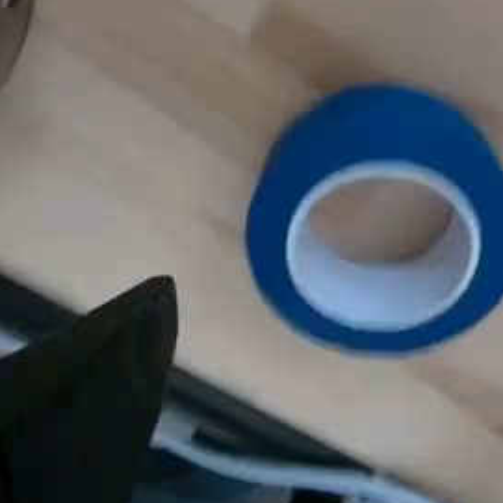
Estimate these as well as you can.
Let's figure out how wide the dark blue tape roll is. In centimetres, please. Spell it out.
Six centimetres.
Report the depth value at the dark blue tape roll. In centimetres, please. Spell it out.
Thirteen centimetres.
